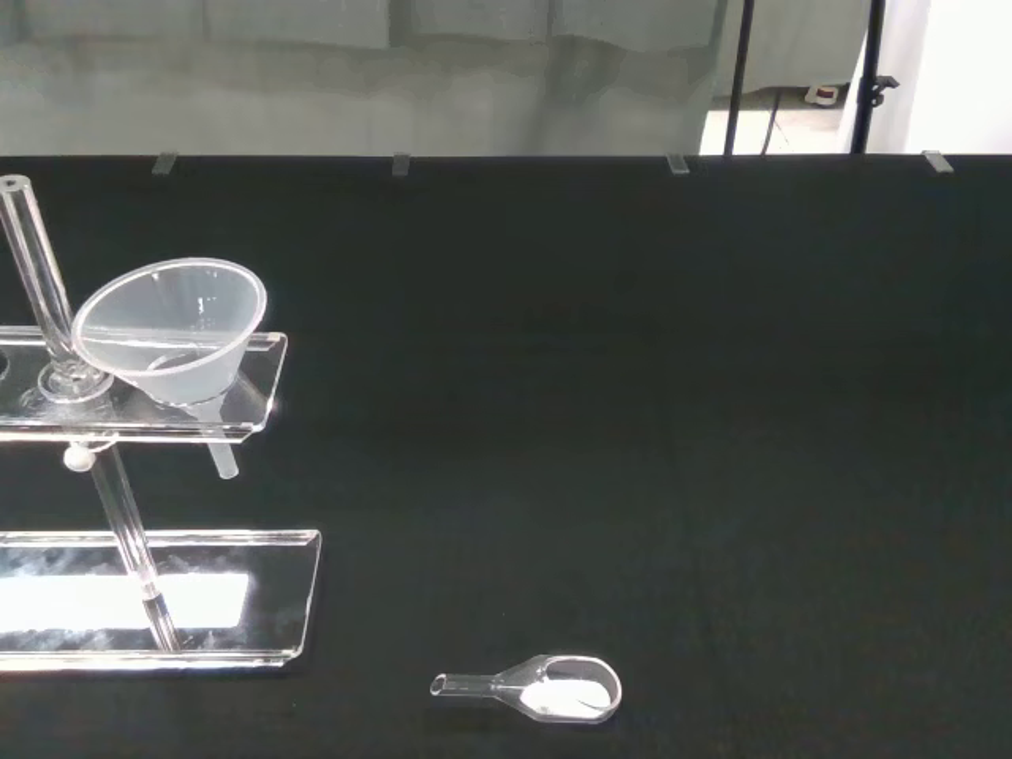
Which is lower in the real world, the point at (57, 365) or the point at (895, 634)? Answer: the point at (895, 634)
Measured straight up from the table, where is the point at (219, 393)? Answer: 7.1 inches
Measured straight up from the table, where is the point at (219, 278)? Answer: 8.6 inches
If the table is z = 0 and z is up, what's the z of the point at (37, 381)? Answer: 7.1 inches
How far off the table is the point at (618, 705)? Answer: 0.0 inches
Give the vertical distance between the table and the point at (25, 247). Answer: 10.1 inches
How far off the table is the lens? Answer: 19.4 inches
